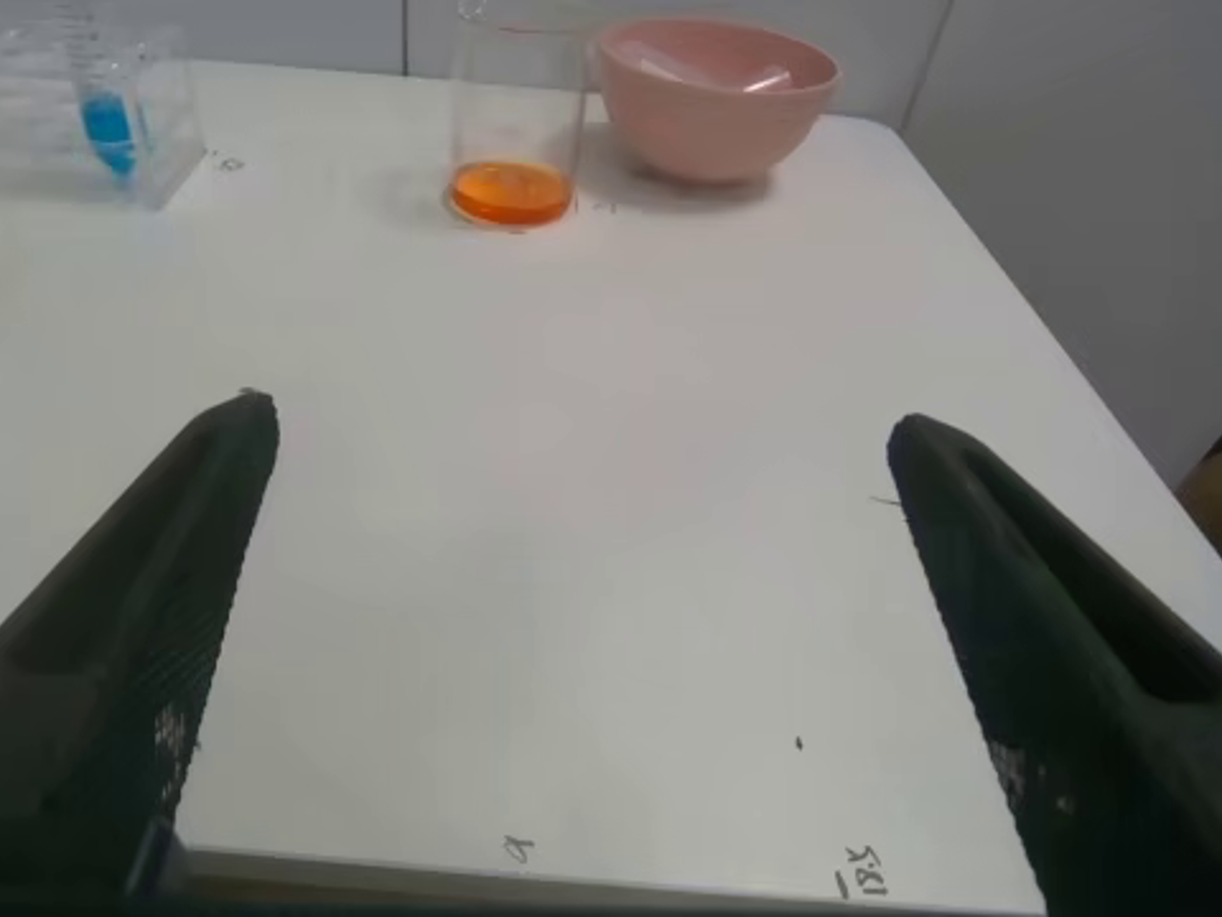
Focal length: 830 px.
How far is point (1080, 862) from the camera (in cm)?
7.9
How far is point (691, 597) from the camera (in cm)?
28.0
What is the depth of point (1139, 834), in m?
0.071
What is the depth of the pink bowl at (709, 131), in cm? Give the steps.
Real span ~ 12.9 cm
Edges: (604, 100), (828, 100)
Span in pixels = 828 - 604 = 224 px
Depth = focal length * real span / span in pixels = 830 * 12.9 / 224 = 47.8 cm
